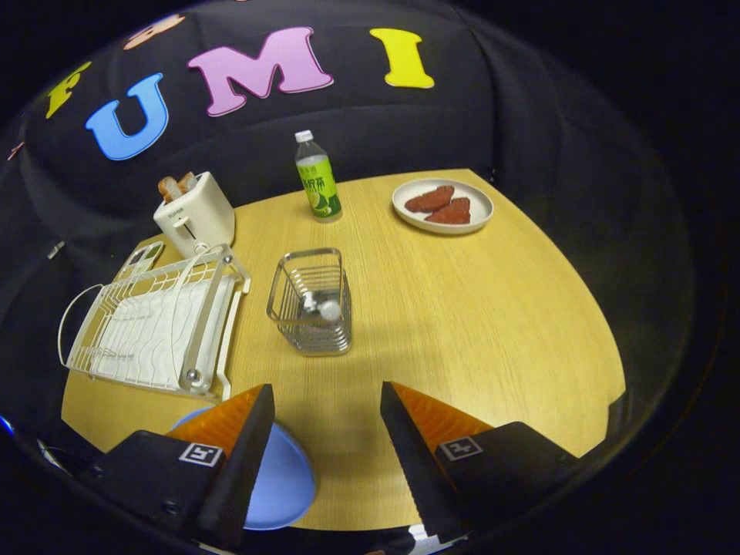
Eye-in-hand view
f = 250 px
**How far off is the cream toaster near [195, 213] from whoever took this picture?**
38.0 cm

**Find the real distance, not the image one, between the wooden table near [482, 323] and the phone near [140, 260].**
81.1 cm

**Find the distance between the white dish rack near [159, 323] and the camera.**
32.5 cm

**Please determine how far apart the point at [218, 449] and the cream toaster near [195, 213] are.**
47.6 cm

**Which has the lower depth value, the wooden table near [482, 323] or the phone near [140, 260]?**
the wooden table

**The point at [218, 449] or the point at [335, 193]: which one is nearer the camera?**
the point at [218, 449]

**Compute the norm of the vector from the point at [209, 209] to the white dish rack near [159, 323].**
27.2 cm

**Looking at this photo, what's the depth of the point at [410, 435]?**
8.4 cm

